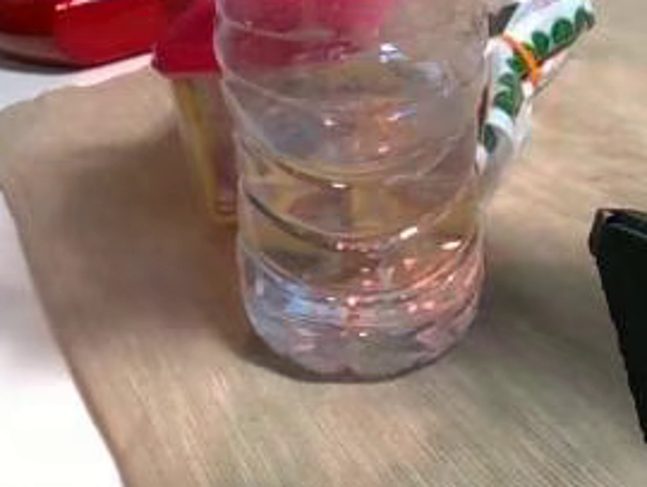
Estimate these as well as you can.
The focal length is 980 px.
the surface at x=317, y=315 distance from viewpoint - 0.231m.
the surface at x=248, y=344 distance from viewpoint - 0.255m.
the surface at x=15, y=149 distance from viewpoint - 0.390m.
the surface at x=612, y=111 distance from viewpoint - 0.346m.
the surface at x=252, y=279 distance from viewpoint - 0.237m.
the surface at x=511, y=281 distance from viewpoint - 0.265m.
